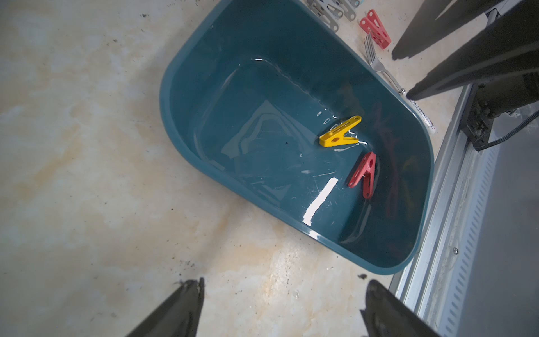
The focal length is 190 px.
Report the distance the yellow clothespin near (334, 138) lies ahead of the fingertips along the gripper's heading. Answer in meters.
0.152 m from the fingertips.
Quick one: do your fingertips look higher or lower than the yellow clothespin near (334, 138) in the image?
The fingertips are lower in the image.
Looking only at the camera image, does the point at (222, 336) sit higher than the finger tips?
No.
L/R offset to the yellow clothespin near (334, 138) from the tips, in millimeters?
Roughly 69 mm to the right for the yellow clothespin near (334, 138).
